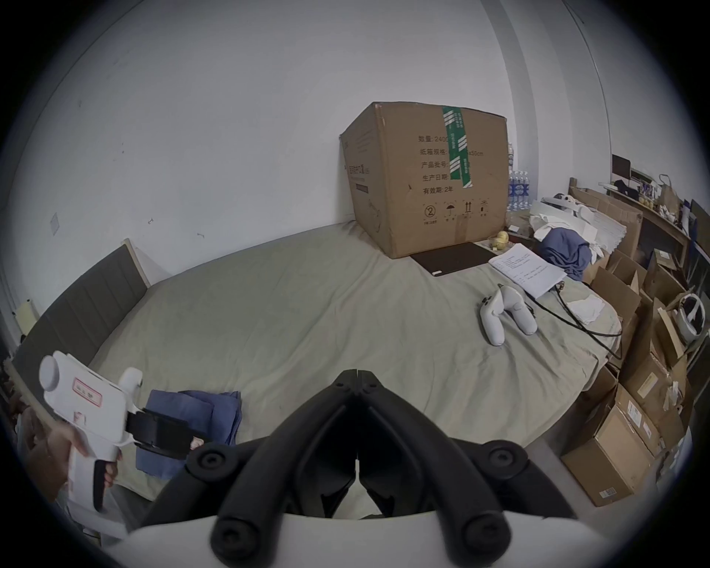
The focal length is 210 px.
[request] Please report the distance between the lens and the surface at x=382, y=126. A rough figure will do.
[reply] about 47 cm
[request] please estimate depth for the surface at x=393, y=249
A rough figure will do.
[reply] about 67 cm
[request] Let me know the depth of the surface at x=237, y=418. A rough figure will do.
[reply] about 27 cm
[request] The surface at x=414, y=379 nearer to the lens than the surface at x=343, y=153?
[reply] yes
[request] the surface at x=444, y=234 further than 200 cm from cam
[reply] no
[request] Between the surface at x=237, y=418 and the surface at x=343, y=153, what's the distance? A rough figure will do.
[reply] about 119 cm
